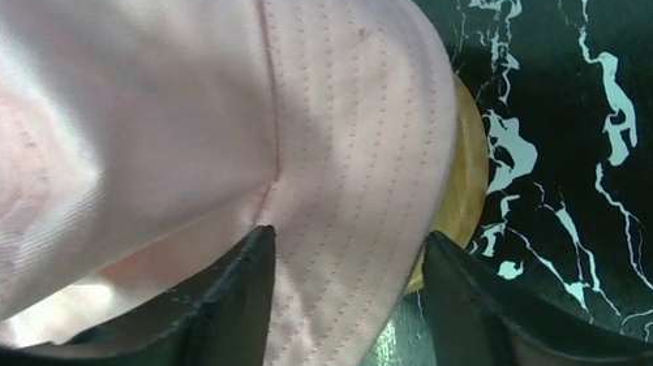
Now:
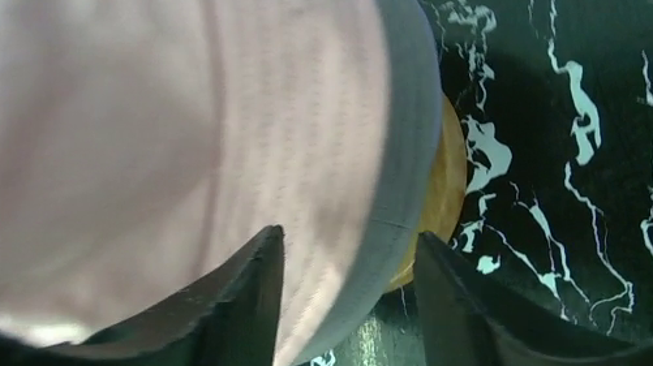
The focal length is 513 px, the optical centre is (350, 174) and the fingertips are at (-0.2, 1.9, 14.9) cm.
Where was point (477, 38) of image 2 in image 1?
[501, 25]
